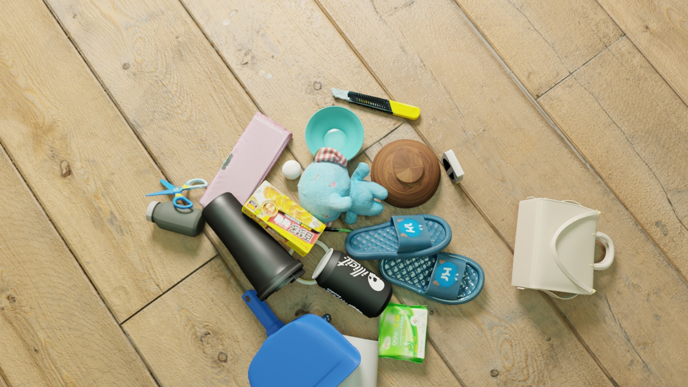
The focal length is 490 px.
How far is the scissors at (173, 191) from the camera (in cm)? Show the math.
Edge pixels: (145, 195), (207, 183)
Physical size across the line of sight ≈ 13.1 cm
Size in pixels = sqrt((207 - 145)^2 + (195 - 183)^2) = 63 px
Distance from the camera = focal length * physical size / size in pixels = 490 * 13.1 / 63 = 101.9 cm
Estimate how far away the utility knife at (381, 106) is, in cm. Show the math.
Edge pixels: (332, 92), (420, 114)
Physical size across the line of sight ≈ 19.4 cm
Size in pixels = sqrt((420 - 332)^2 + (114 - 92)^2) = 91 px
Distance from the camera = focal length * physical size / size in pixels = 490 * 19.4 / 91 = 104.5 cm
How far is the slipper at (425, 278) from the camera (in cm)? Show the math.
Edge pixels: (382, 277), (484, 277)
Physical size across the line of sight ≈ 20.5 cm
Size in pixels = 484 - 382 = 102 px
Distance from the camera = focal length * physical size / size in pixels = 490 * 20.5 / 102 = 98.5 cm
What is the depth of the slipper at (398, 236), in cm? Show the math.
Edge pixels: (345, 239), (451, 234)
Physical size across the line of sight ≈ 21.2 cm
Size in pixels = sqrt((451 - 345)^2 + (239 - 234)^2) = 106 px
Distance from the camera = focal length * physical size / size in pixels = 490 * 21.2 / 106 = 98.0 cm
